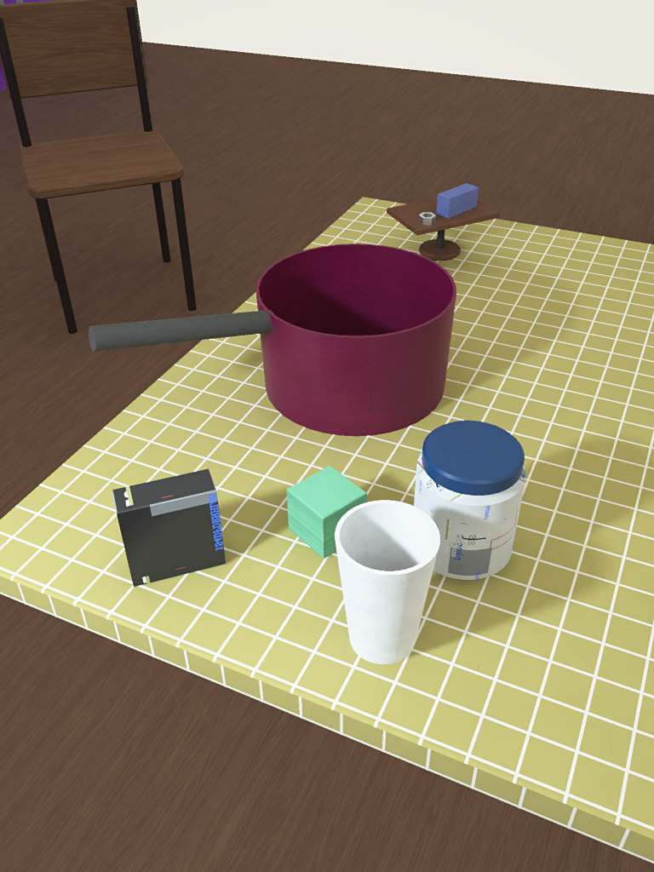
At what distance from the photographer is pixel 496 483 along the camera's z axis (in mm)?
590

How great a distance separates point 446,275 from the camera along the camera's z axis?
0.830 meters

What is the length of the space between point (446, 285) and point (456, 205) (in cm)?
28.4

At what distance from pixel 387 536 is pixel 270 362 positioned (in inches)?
11.25

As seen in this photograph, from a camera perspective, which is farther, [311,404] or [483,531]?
[311,404]

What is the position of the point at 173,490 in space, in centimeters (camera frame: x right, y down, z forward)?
(-11.8, 4.1, 62.0)

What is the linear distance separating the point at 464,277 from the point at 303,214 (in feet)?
7.493

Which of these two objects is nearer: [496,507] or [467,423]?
[496,507]

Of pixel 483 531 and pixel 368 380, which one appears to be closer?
pixel 483 531

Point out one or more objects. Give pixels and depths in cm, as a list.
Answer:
- box [170,526]: 62.6 cm
- nut [427,219]: 105.1 cm

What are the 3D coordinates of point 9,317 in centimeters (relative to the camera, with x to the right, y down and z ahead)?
(-101.9, -38.2, 260.3)

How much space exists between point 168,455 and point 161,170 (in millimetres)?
1770

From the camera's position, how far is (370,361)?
29.48 inches

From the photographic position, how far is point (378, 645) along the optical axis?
0.574m

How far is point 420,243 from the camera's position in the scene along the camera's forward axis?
1.156 meters

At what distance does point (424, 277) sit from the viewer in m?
0.870

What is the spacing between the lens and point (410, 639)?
581 millimetres

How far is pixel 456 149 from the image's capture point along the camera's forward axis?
3.827 metres
